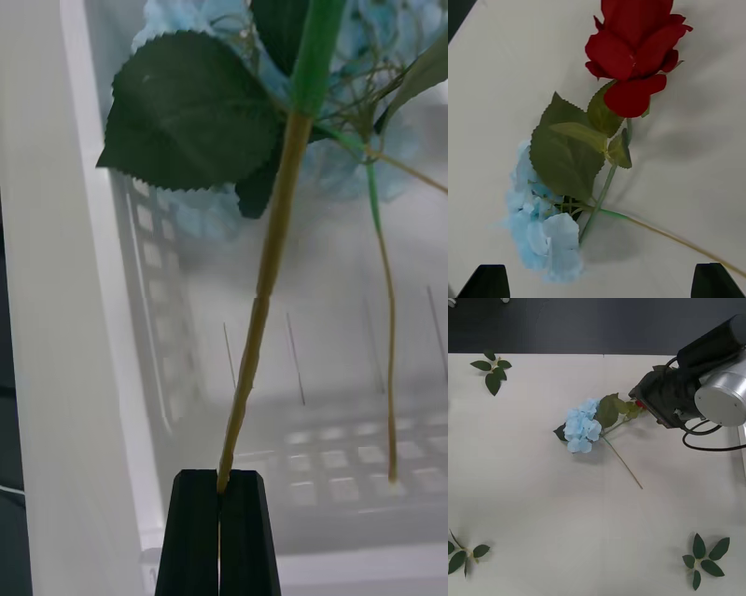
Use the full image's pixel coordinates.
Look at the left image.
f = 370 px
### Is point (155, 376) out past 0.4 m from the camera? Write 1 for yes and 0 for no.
0

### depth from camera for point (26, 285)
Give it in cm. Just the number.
33.8

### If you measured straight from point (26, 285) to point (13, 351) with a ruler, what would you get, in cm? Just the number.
6.3

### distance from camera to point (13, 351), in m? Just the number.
0.337

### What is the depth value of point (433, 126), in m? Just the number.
0.283

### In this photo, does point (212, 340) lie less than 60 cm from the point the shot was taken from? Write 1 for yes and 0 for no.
1

